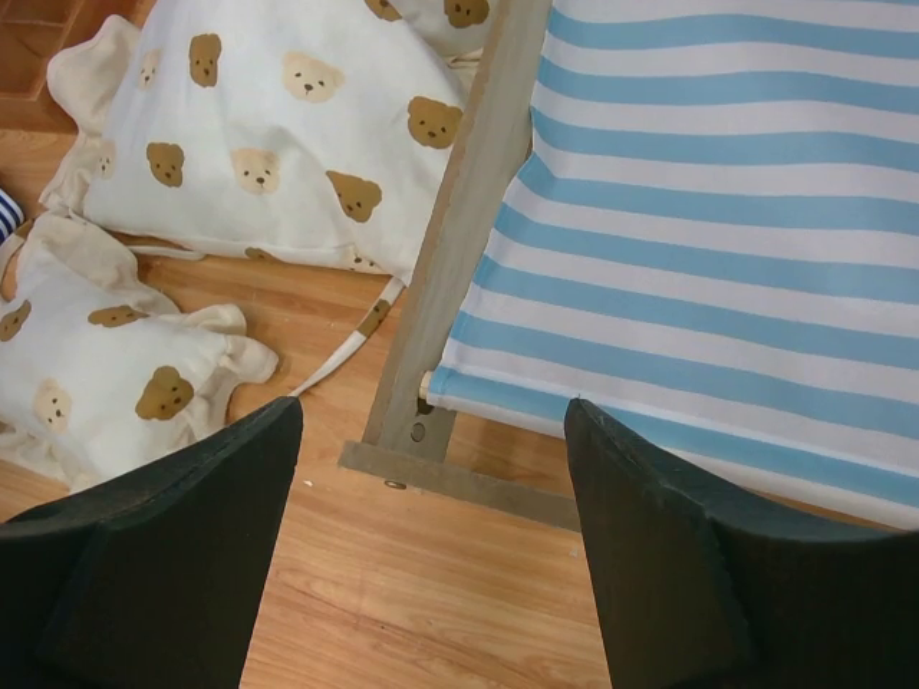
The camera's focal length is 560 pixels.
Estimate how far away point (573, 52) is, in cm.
37.8
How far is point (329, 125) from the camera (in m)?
0.353
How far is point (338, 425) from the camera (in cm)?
40.8
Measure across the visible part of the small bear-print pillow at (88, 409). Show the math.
Physical span ≈ 16.6 cm
Edges: (50, 476), (157, 292)
Apparent span = √((157 − 50)² + (476 − 292)²) = 213 px
